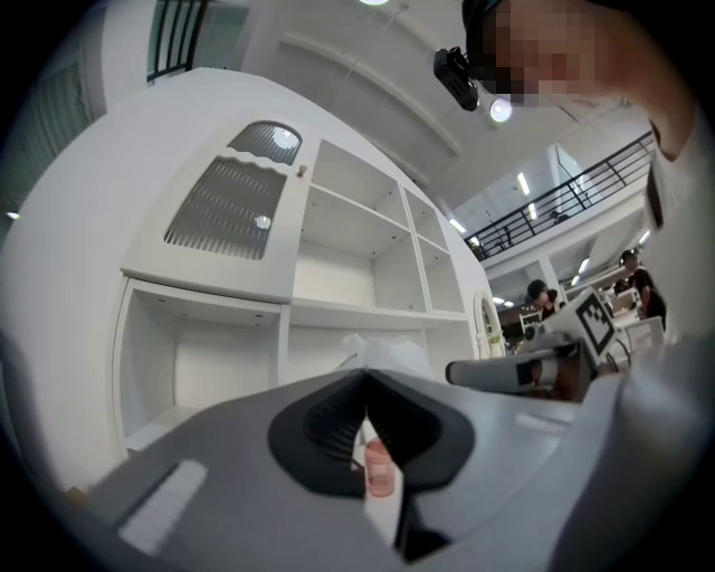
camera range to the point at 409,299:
56 cm
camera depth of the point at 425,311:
50 cm
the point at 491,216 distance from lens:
419 cm
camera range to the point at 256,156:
32 cm
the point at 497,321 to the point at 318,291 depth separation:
106 cm
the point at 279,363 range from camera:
24 cm
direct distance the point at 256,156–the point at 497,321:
244 cm
